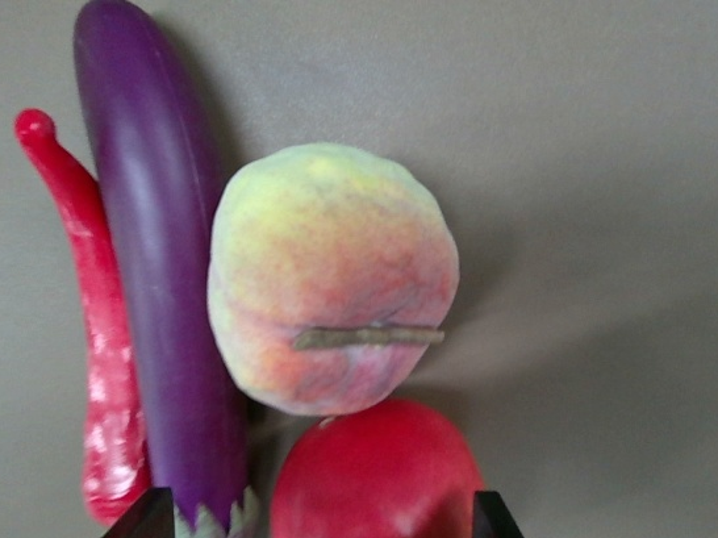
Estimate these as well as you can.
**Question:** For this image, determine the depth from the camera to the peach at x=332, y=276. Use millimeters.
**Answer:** 122

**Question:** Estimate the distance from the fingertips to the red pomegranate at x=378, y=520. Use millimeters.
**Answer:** 24

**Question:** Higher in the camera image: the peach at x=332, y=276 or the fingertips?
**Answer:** the peach at x=332, y=276

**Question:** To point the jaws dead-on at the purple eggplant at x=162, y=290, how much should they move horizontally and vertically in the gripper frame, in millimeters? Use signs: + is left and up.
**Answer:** (53, 68)

